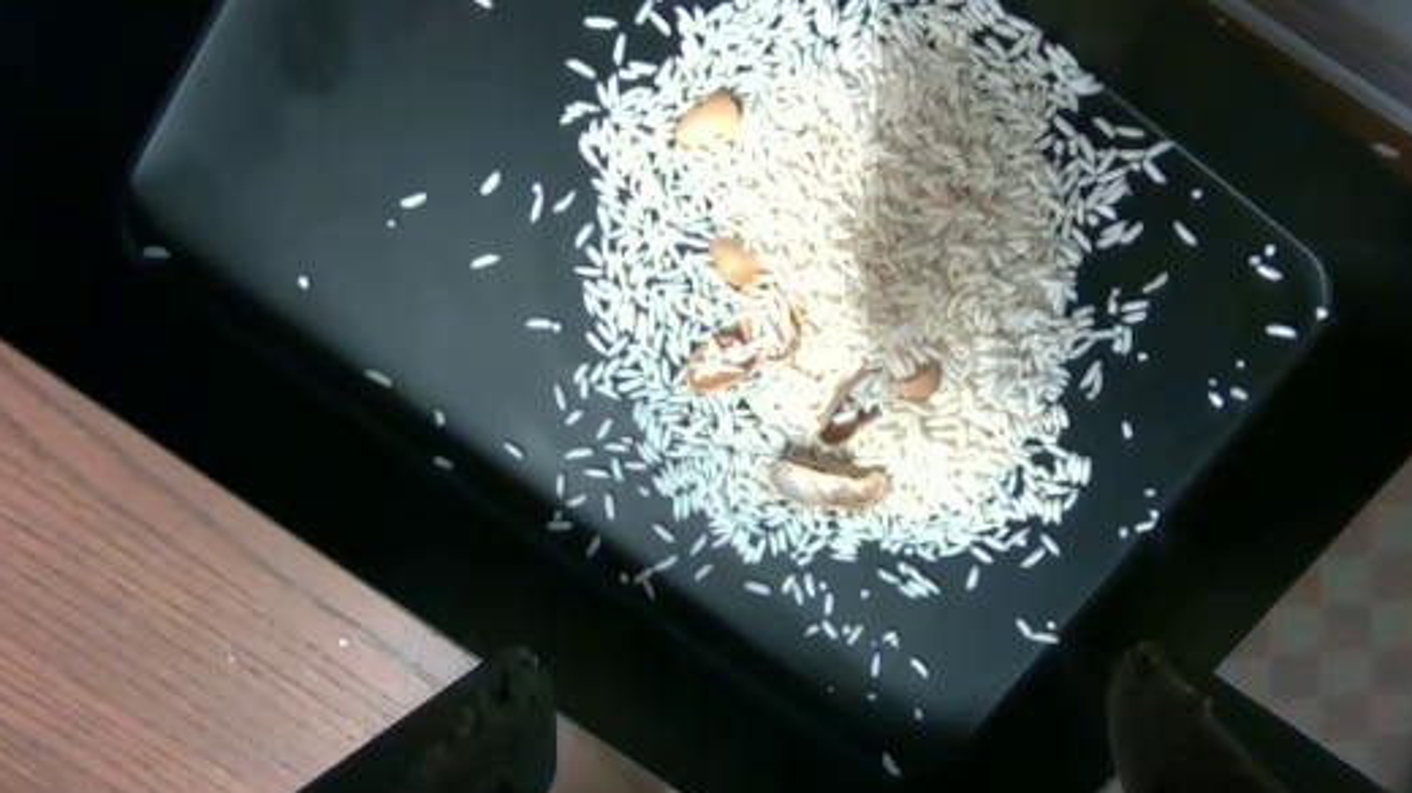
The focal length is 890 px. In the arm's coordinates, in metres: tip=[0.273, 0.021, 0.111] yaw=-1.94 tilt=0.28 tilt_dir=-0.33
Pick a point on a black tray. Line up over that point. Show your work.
Black tray: pixel (215, 367)
Going straight down, the gripper lands at: (825, 439)
Gap right in the picture ≈ -0.142 m
Gap up in the picture ≈ 0.017 m
Picture right, in the arm's axes = (cos(yaw), sin(yaw)) = (cos(-1.94), sin(-1.94)) = (-0.361, -0.933)
Picture up, in the arm's axes = (-sin(yaw), cos(yaw)) = (0.933, -0.361)
Move = gap right × picture right + gap up × picture up = -0.142 × (-0.361, -0.933) + 0.017 × (0.933, -0.361) = (0.067, 0.126) m
Goal = tip + move = (0.273, 0.021) + (0.067, 0.126) = (0.340, 0.147) m
Distance to move = √(0.067² + 0.126²) = 0.143 m
Lined up before moving (within 0.02 m)? 0.143 ≥ 0.02, so no
